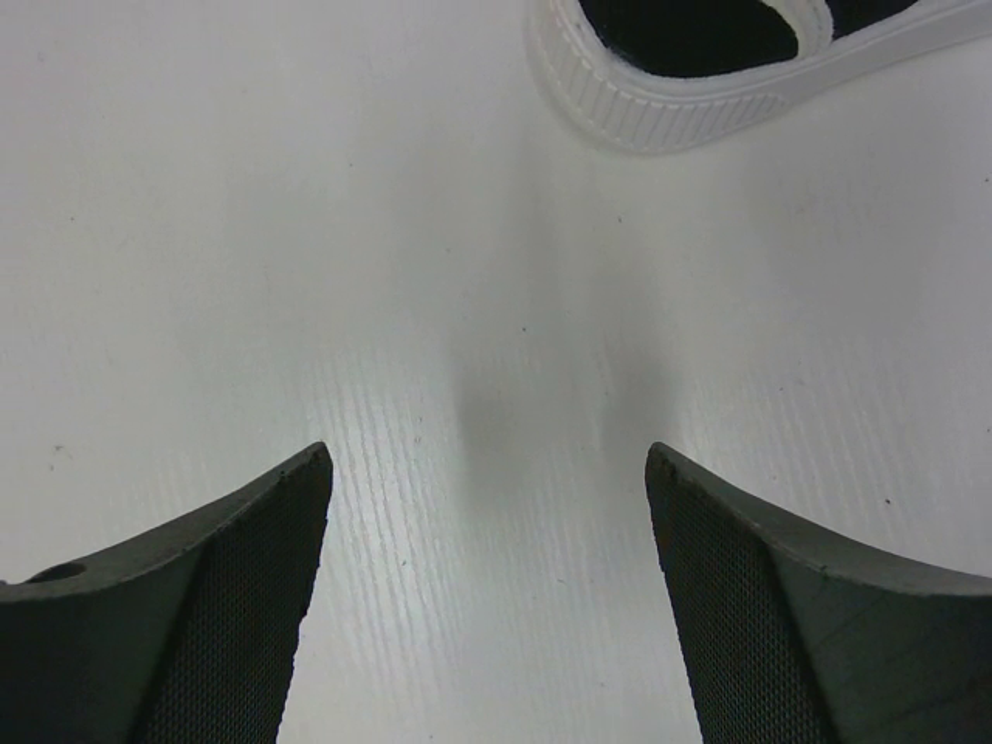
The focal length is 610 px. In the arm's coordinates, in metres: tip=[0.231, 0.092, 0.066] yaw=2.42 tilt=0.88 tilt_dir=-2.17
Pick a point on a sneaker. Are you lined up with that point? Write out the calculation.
Sneaker: at (659, 76)
Spot straight below the gripper: (511, 435)
Offset right in the picture ≈ 0.045 m
Offset up in the picture ≈ 0.098 m
Picture right, in the arm's axes = (cos(yaw), sin(yaw)) = (cos(2.42), sin(2.42)) = (-0.751, 0.661)
Picture up, in the arm's axes = (-sin(yaw), cos(yaw)) = (-0.661, -0.751)
Move = offset right × picture right + offset up × picture up = 0.045 × (-0.751, 0.661) + 0.098 × (-0.661, -0.751) = (-0.099, -0.044) m
Target = tip + move = (0.231, 0.092) + (-0.099, -0.044) = (0.132, 0.048) m
Distance to move = √((-0.099)² + (-0.044)²) = 0.108 m
Lined up (within 0.02 m)? 0.108 ≥ 0.02, so no
